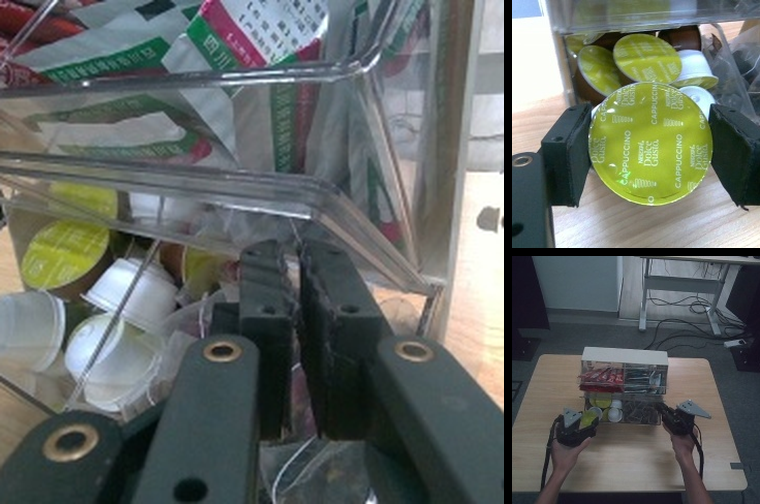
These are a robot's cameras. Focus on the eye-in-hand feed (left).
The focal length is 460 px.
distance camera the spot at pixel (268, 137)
118 mm
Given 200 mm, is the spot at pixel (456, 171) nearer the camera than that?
yes
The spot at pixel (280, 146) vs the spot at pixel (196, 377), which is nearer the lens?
the spot at pixel (196, 377)
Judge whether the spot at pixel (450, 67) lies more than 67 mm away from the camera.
yes
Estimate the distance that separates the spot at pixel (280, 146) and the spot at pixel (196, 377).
73 mm
